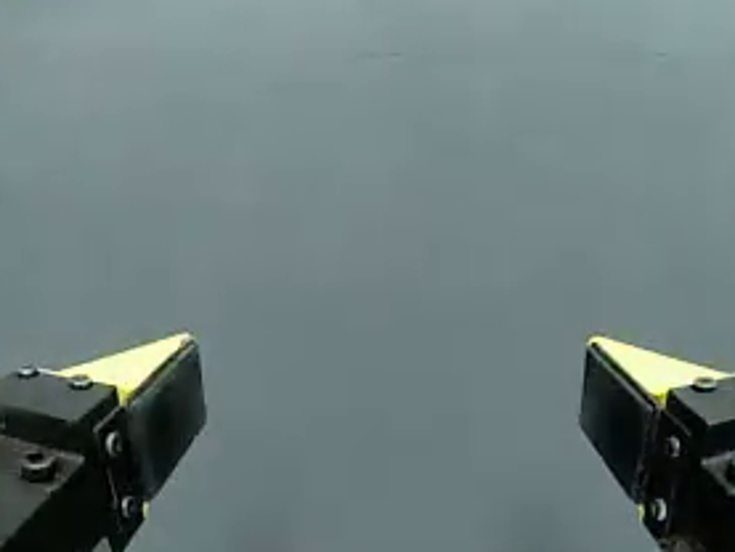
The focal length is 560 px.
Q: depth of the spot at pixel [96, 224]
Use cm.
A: Around 31.4cm.
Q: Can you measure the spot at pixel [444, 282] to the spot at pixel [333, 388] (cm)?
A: Around 7.3cm.
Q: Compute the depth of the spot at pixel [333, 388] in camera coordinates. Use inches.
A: Around 9.7in.
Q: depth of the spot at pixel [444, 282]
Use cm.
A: Around 26.8cm.
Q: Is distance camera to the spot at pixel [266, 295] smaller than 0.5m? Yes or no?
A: Yes.
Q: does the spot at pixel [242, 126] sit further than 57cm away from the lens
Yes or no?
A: No.
